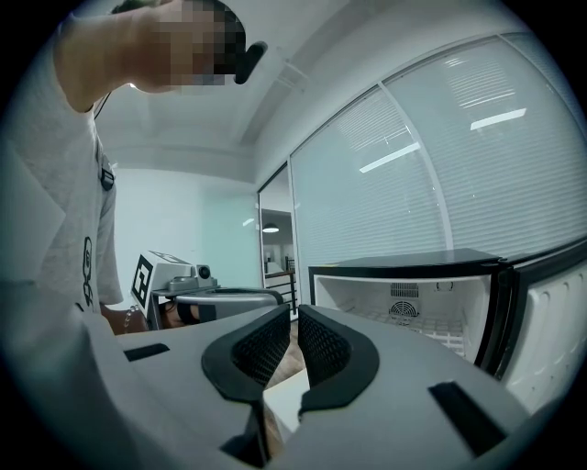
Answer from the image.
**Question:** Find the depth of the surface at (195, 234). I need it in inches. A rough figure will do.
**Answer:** Approx. 65 in.

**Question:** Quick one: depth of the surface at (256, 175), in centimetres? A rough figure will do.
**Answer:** Approx. 214 cm.

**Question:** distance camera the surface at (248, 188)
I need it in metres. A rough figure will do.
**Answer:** Approx. 2.14 m.

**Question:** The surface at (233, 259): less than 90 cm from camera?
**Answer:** No.

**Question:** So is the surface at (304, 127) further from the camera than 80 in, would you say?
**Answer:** No.

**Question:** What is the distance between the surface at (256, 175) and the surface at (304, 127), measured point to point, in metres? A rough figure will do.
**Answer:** Approx. 1.19 m.

